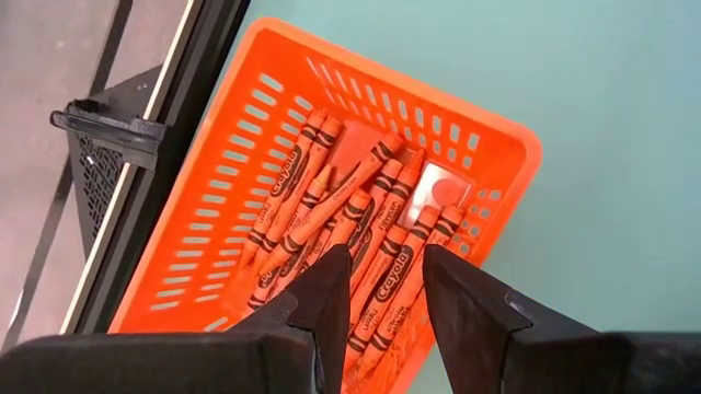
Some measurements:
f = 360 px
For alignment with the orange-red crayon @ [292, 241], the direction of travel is left.
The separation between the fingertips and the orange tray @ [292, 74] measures 3.4 inches.
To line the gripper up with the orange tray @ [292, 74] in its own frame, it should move 1.4 inches left and 2.1 inches up.
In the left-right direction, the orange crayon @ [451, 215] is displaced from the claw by 1.2 inches right.
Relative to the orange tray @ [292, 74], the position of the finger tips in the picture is lower.
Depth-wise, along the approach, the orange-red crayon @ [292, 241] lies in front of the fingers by 1.9 inches.
